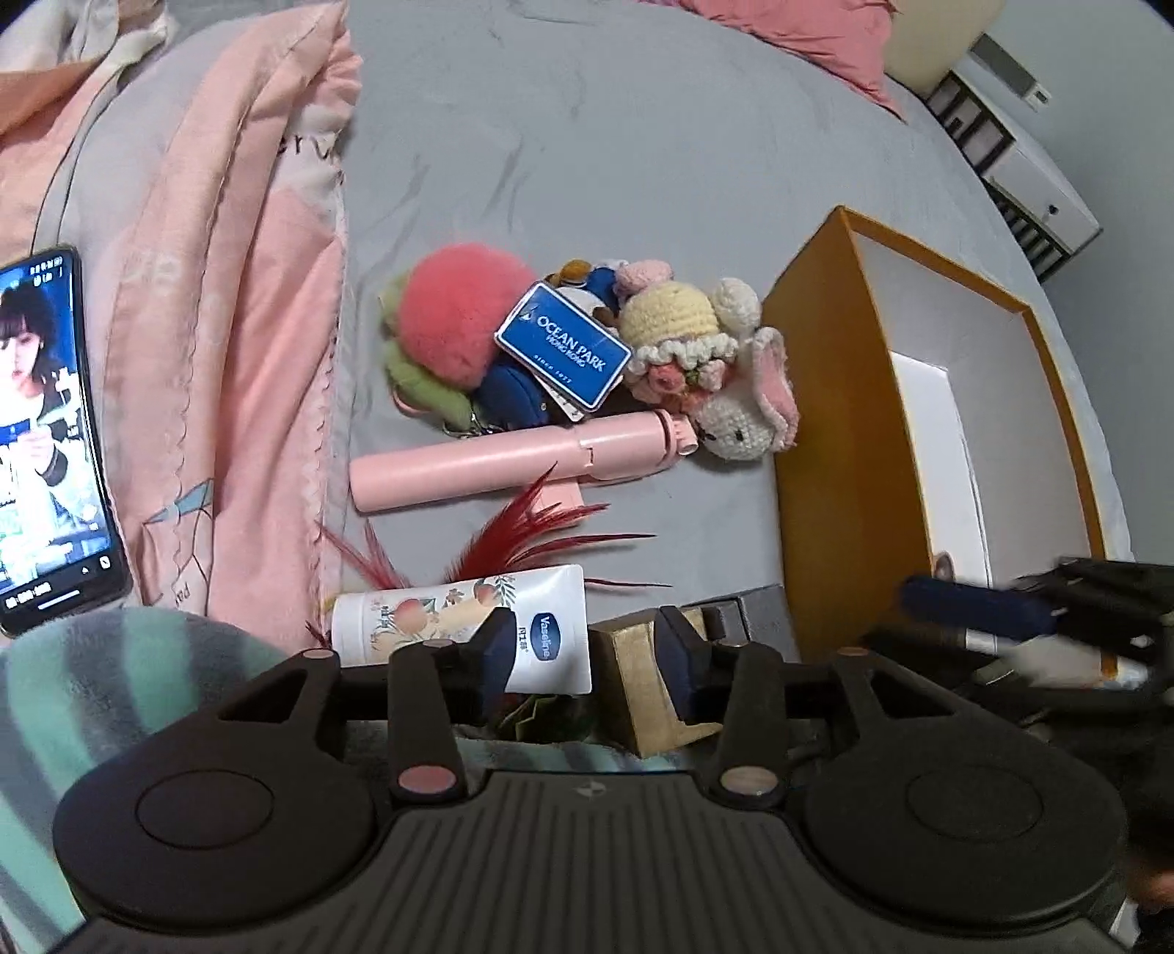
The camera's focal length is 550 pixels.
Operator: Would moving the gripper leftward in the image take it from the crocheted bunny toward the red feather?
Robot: yes
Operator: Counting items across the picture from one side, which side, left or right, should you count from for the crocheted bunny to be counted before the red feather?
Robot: right
